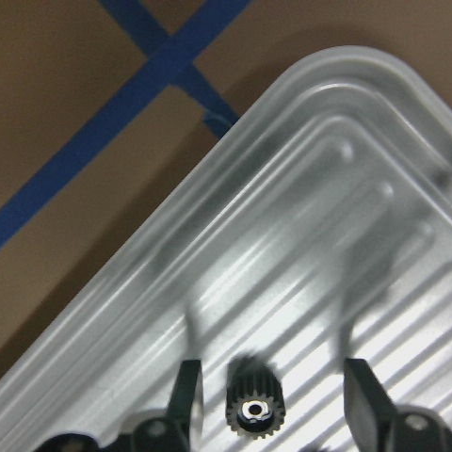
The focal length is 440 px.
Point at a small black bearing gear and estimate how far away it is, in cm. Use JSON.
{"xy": [255, 411], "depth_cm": 16.0}
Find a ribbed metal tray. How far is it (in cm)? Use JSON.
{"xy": [349, 223], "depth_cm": 14.8}
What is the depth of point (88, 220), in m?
0.155
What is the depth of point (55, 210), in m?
0.155
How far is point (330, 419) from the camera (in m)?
0.167
